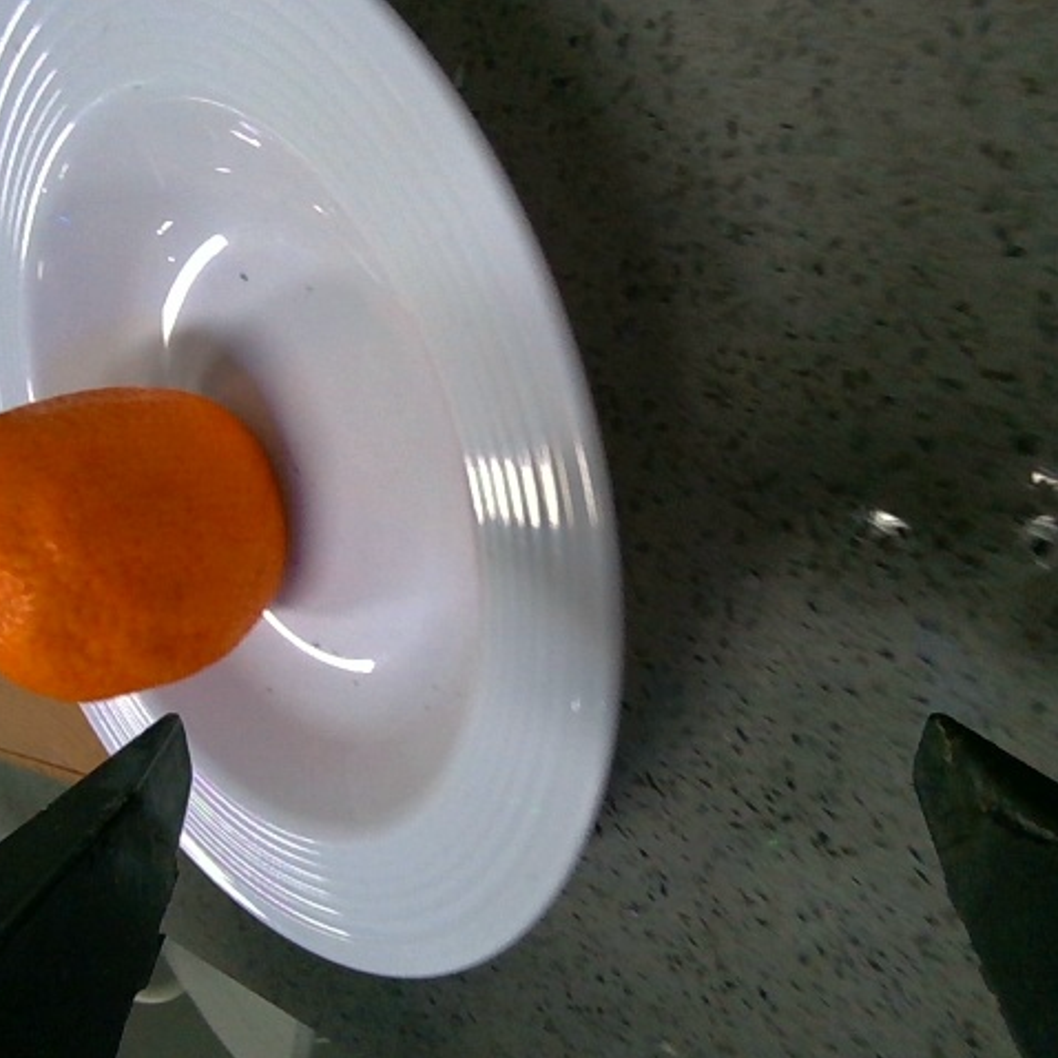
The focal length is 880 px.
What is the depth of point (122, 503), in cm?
17.3
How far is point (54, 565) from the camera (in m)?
0.167
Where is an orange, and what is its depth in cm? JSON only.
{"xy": [109, 534], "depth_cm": 17.1}
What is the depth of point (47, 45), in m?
0.165
